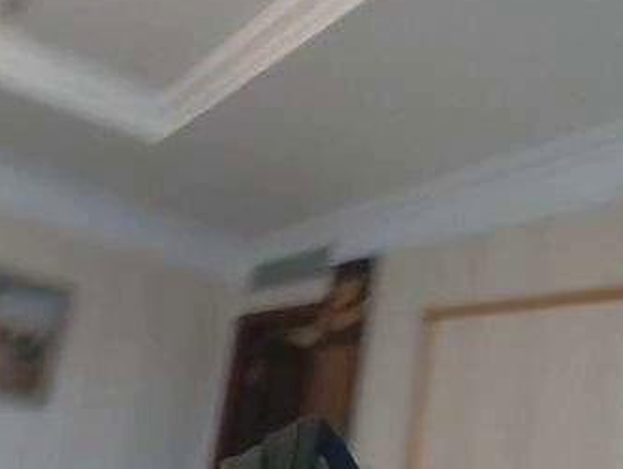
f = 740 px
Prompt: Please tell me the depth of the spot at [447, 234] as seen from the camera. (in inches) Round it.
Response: Close to 117 in.

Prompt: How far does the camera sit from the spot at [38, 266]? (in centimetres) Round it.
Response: The camera is 354 cm from the spot at [38, 266].

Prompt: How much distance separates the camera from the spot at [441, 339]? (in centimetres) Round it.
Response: Roughly 280 cm from the viewpoint.

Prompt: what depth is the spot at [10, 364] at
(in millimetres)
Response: That's 3374 mm.

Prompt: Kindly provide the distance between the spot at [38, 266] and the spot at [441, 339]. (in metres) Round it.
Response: 1.98 m

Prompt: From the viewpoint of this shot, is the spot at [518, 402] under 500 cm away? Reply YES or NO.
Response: YES.

